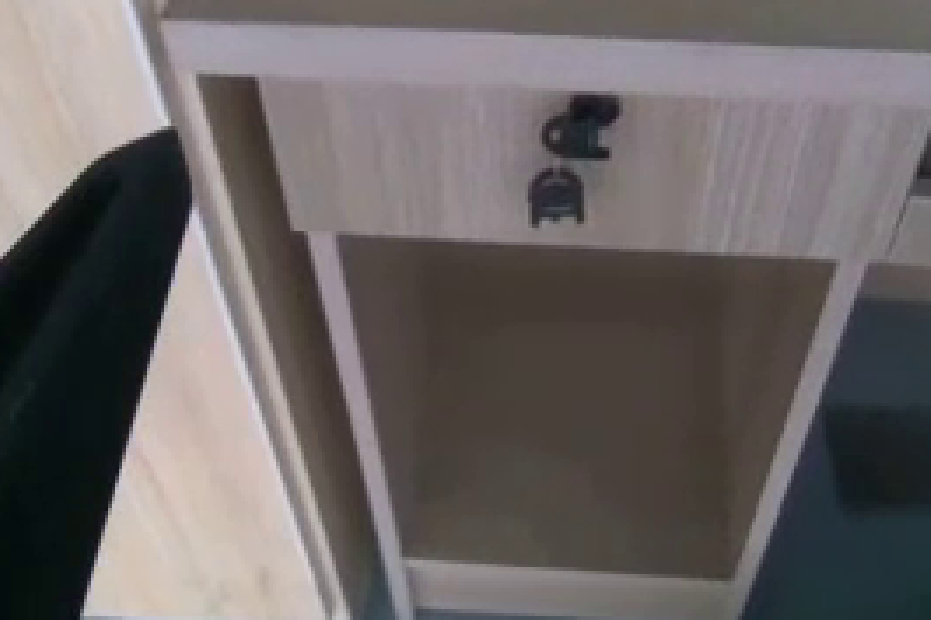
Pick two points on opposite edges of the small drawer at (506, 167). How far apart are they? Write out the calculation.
True size ≈ 29.1 cm
Endpoints: (278, 157), (907, 185)
Apparent size = √((907 - 278)² + (185 - 157)²) = 630 px
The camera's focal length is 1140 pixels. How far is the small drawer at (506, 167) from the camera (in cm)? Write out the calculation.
Distance from the camera = focal length × true size / apparent size = 1140 × 29.1 / 630 = 52.7 cm
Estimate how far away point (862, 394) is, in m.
1.124
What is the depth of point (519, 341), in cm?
104.1
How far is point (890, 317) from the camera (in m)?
1.174
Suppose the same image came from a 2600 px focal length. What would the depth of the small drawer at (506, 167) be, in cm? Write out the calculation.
Distance from the camera = focal length × true size / apparent size = 2600 × 29.1 / 630 = 120.1 cm
